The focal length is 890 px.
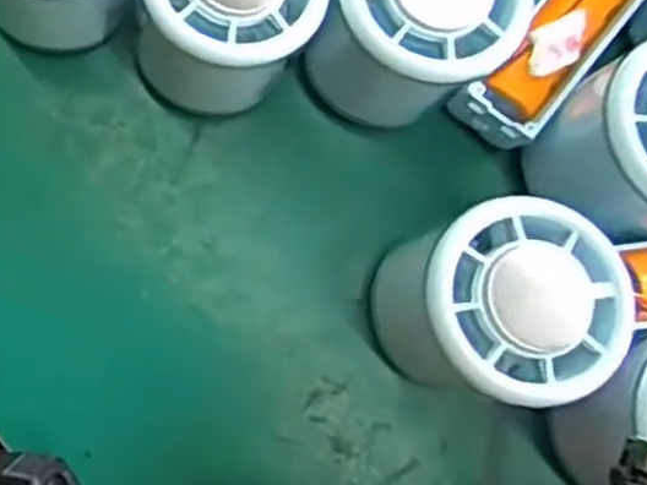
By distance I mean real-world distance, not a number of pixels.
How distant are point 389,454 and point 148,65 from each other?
0.157 metres

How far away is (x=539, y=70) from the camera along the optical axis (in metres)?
0.306

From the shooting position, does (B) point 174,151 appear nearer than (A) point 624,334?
No

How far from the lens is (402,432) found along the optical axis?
32.1cm

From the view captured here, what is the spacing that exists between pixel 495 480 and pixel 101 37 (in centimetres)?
20.1

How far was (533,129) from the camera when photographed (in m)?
0.304

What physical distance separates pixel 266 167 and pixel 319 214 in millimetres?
25

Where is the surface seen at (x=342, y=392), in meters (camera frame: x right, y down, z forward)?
(0.004, 0.050, 0.319)

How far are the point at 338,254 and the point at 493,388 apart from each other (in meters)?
0.078

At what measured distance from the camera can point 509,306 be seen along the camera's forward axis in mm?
267

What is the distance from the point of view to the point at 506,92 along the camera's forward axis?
0.315 m

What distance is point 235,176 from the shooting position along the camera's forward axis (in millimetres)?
319

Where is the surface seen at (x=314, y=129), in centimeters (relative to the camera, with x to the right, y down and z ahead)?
(-0.5, -4.1, 32.5)

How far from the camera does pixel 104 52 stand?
1.020 feet

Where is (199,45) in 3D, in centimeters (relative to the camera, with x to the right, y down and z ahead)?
(-3.7, -5.9, 26.1)

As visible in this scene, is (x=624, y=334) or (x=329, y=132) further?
(x=329, y=132)

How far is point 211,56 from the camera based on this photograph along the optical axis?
0.262 m

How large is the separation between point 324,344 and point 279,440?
0.117 feet

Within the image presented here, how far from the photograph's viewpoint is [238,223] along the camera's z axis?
318 millimetres

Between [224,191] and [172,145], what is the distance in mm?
25
